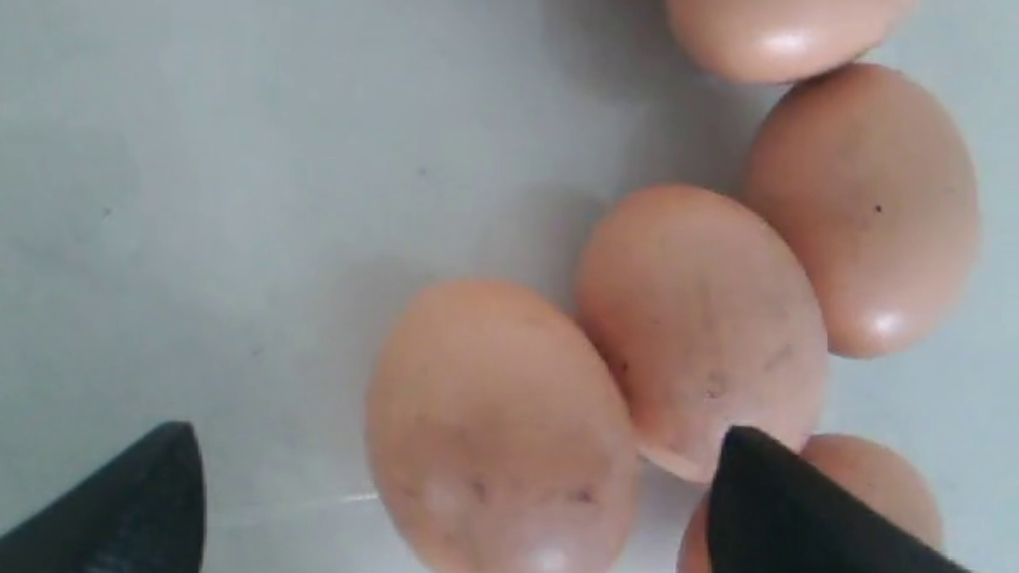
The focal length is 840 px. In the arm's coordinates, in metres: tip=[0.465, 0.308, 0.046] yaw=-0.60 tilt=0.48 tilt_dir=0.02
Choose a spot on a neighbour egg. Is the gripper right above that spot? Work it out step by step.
Neighbour egg: at (503, 460)
Spot straight below the gripper: (465, 483)
Offset right in the picture ~ 0.005 m
Offset up in the picture ~ 0.003 m
Picture right, in the arm's axes = (cos(yaw), sin(yaw)) = (cos(-0.60), sin(-0.60)) = (0.825, -0.565)
Picture up, in the arm's axes = (-sin(yaw), cos(yaw)) = (0.565, 0.825)
Move = offset right * picture right + offset up * picture up = 0.005 * (0.825, -0.565) + 0.003 * (0.565, 0.825) = (0.006, 0.000) m
Target = tip + move = (0.465, 0.308) + (0.006, 0.000) = (0.471, 0.308) m
Length of the move = sqrt(0.006**2 + 0.000**2) = 0.006 m
Lined up (within 0.02 m)? 0.006 < 0.02, so yes
